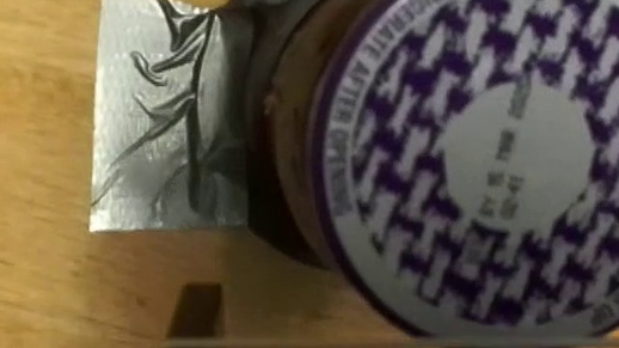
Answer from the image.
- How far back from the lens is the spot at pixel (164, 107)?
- Around 25.9 cm.
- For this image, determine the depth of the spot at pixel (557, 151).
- The camera is 16.4 cm from the spot at pixel (557, 151).
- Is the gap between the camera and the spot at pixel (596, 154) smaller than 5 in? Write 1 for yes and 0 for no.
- 0
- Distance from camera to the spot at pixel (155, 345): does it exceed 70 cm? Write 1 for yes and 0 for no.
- 0
